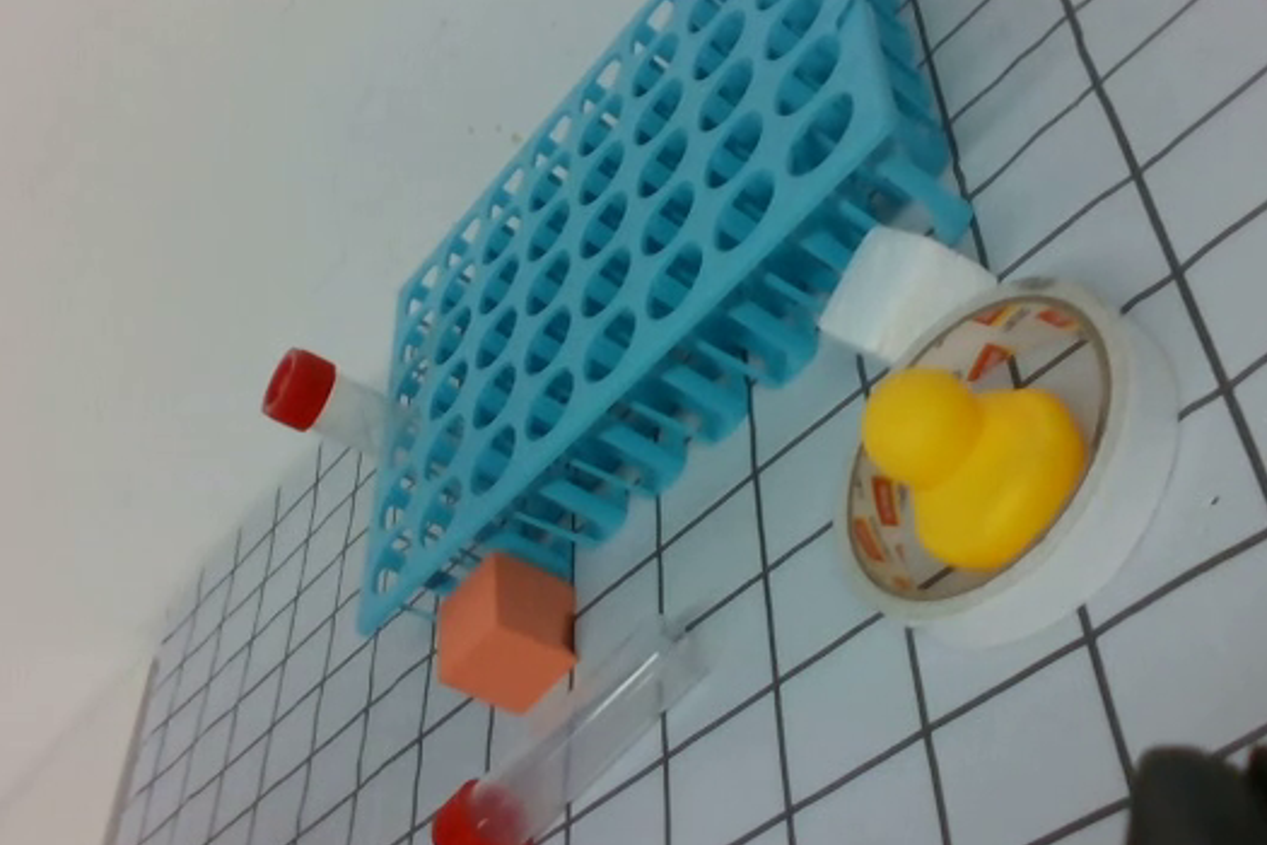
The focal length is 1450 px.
**Question:** If the tape roll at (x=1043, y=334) were dragged vertically to the bottom of the photo, would the bottom-left quarter contain it?
**Answer:** No.

**Question:** To close the gap between the orange cube at (x=505, y=624) and the tape roll by moving only the orange cube at (x=505, y=624), which way should the arm slide it in the image, right or left?
**Answer:** Right.

**Question:** Pushing a blind up over this picture from the bottom, which disappears first: the yellow rubber duck or the tape roll?
**Answer:** The yellow rubber duck.

**Question:** Horizontally speaking, is the yellow rubber duck between the orange cube at (x=505, y=624) and the left edge of the image?
**Answer:** No.

